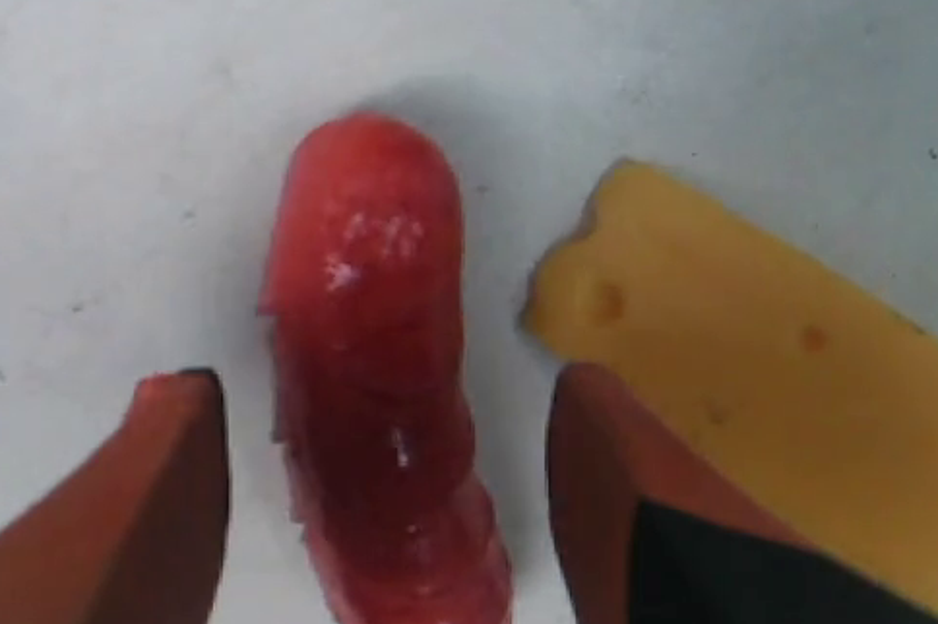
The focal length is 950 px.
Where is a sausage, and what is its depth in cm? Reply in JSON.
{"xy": [373, 349], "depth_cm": 12.5}
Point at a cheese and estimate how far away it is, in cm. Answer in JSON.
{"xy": [780, 376], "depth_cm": 13.2}
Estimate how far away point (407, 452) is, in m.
0.129
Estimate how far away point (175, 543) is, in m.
0.093
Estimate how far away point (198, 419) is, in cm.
10.0
